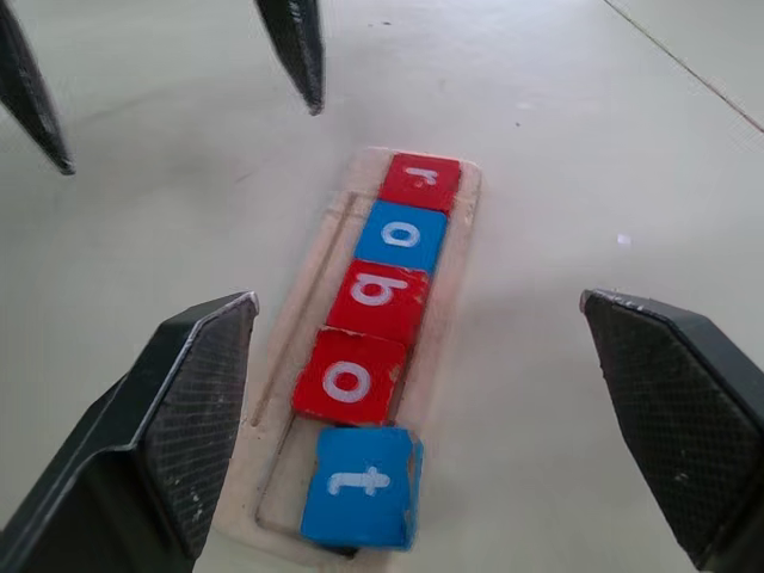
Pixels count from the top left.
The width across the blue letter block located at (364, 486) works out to 1.2in.
